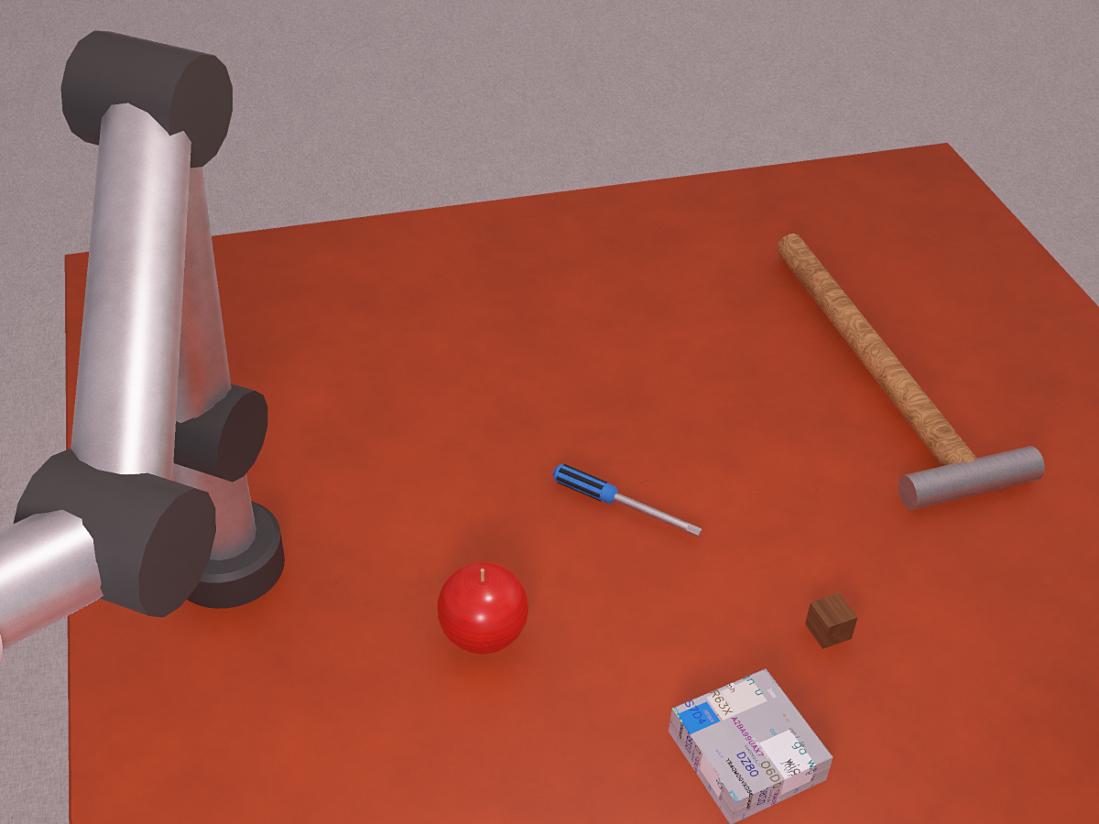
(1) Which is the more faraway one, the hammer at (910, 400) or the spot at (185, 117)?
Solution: the hammer at (910, 400)
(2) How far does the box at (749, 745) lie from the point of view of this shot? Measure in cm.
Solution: 81 cm
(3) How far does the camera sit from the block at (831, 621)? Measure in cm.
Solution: 89 cm
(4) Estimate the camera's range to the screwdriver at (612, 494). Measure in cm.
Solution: 99 cm
